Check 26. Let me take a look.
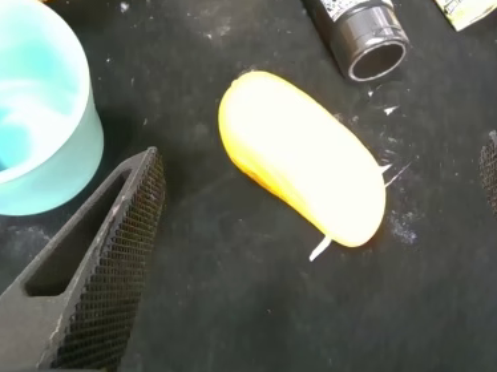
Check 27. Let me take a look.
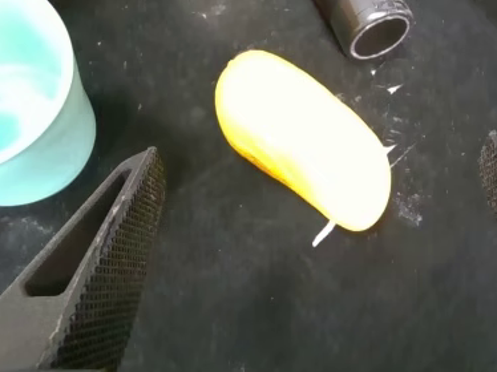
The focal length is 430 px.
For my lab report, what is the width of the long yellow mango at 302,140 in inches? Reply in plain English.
Somewhere near 2 inches.
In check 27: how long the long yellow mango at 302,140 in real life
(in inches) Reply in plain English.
Maybe 5 inches.
